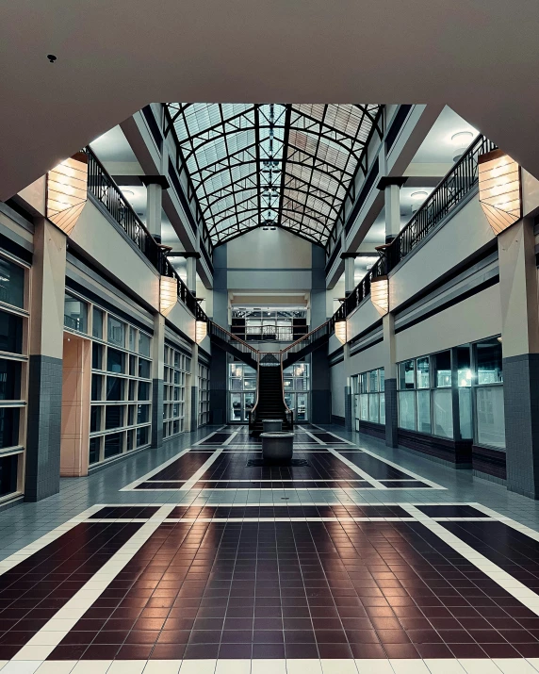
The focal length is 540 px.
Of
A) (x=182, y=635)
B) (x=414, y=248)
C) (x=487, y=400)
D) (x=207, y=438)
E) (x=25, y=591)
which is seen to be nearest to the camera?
(x=182, y=635)

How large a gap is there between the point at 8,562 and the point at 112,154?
11269 mm

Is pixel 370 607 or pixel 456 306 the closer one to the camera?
pixel 370 607

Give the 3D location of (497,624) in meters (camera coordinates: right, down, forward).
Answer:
(1.43, 1.81, 3.39)

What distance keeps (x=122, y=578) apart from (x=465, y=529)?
3556 mm

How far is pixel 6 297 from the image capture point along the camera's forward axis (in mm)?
6523

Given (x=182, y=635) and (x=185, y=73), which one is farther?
(x=185, y=73)

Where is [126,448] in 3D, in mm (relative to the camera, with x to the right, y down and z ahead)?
(-3167, 2467, 11961)

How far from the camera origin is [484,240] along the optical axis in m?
8.45

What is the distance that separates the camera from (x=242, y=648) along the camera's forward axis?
3096 mm

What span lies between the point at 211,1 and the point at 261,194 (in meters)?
22.6

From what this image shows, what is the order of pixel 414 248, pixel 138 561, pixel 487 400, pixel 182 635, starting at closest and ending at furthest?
pixel 182 635, pixel 138 561, pixel 487 400, pixel 414 248

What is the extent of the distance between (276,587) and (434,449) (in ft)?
26.0

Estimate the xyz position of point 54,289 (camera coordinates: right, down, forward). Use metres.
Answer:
(-2.98, -0.65, 7.45)

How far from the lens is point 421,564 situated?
15.1ft

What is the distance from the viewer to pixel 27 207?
6.74m

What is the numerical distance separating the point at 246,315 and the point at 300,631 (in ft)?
101

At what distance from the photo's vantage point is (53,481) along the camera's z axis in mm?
7414

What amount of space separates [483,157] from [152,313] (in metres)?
9.33

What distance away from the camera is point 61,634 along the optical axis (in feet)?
10.7

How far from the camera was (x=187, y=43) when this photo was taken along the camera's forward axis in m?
3.72

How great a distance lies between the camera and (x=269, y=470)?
1008 centimetres

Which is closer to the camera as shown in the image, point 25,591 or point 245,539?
point 25,591
